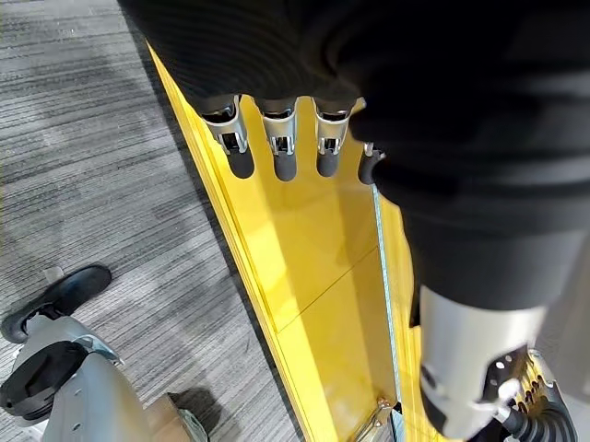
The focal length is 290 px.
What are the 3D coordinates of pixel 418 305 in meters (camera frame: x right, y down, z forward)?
(0.030, 0.018, 0.076)

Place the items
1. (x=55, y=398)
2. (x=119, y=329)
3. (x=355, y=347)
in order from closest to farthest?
(x=55, y=398)
(x=119, y=329)
(x=355, y=347)

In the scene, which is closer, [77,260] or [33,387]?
[33,387]

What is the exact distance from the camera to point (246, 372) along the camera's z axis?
844 mm

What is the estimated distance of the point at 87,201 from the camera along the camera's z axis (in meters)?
0.555

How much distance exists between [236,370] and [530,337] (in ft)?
2.853

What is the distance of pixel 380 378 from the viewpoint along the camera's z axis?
0.993m

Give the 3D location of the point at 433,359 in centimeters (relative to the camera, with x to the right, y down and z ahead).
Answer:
(3.3, 3.0, 7.2)

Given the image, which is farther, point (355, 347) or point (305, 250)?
point (355, 347)

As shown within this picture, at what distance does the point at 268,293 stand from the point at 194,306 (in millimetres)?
215

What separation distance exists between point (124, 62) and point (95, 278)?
0.422m

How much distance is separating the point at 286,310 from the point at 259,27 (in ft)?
2.118

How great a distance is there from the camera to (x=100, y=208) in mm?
570

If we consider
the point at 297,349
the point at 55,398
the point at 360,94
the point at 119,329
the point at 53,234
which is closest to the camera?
the point at 360,94

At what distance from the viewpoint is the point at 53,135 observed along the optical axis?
0.512 metres

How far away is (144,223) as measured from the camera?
2.032 ft

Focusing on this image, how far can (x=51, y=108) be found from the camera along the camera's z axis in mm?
506

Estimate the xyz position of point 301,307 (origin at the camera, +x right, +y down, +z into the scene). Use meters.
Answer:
(0.000, 0.168, 0.701)

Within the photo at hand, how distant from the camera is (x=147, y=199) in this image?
0.617 metres

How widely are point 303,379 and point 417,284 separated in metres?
0.766

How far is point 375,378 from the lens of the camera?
97.5 centimetres

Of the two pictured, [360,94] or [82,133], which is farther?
[82,133]

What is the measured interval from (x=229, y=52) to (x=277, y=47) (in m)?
0.013
